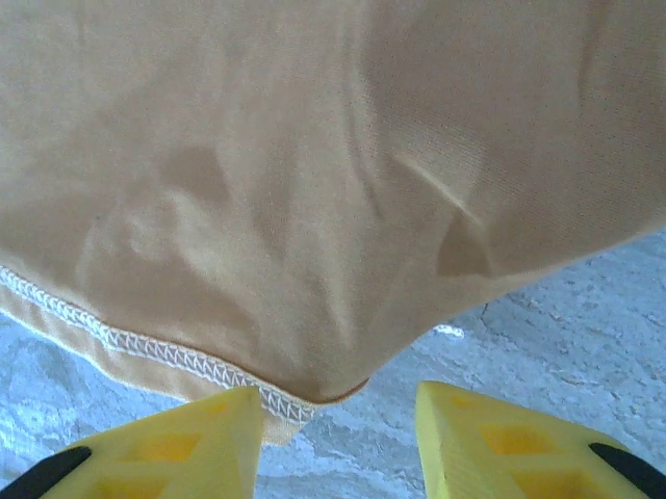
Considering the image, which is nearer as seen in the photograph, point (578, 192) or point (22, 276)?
point (578, 192)

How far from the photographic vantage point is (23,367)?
0.144m

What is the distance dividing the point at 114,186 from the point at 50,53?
37mm

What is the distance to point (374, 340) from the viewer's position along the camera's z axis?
103 mm

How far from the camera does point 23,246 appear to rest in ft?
0.407

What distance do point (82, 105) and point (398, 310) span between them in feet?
0.329

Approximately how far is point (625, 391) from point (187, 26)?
15.0 centimetres

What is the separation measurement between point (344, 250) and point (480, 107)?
0.151 ft

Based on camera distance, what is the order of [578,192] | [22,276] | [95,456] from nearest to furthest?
[95,456], [578,192], [22,276]

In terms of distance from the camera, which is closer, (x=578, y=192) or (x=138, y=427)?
(x=138, y=427)

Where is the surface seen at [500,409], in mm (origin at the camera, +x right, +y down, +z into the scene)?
(31, 29, 75)

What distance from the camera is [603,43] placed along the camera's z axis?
0.284 feet

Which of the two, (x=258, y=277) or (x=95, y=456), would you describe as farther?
(x=258, y=277)

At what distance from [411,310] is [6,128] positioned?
124 millimetres

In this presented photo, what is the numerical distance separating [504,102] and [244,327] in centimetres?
8.6

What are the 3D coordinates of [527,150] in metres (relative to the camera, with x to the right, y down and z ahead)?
(0.045, -0.023, 0.094)

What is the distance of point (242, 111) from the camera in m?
0.103

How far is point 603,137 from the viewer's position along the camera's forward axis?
9.2cm

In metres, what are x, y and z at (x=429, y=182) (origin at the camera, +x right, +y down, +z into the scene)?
(0.023, -0.016, 0.098)

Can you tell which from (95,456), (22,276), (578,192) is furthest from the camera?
(22,276)

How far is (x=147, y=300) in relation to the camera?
11.5 centimetres

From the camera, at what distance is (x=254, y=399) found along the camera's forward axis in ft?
0.272

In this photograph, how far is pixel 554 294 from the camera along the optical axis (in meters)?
0.106
